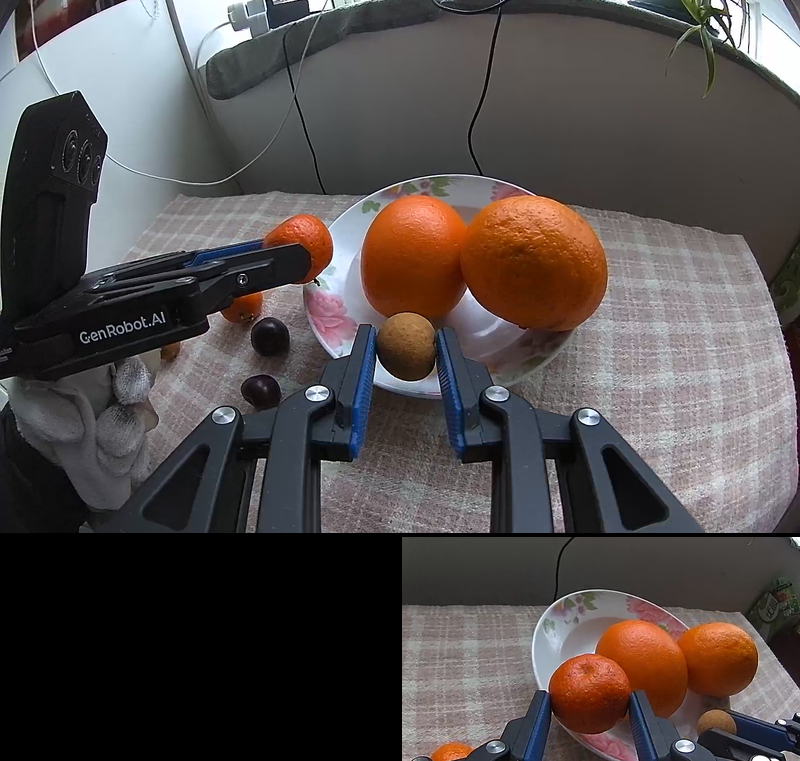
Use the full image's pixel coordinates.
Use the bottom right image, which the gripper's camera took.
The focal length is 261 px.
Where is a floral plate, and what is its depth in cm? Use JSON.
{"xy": [559, 640], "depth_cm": 20.4}
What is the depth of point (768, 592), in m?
0.694
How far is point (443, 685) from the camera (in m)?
0.163
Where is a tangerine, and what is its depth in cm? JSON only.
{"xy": [589, 687], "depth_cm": 11.3}
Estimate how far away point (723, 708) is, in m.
0.200
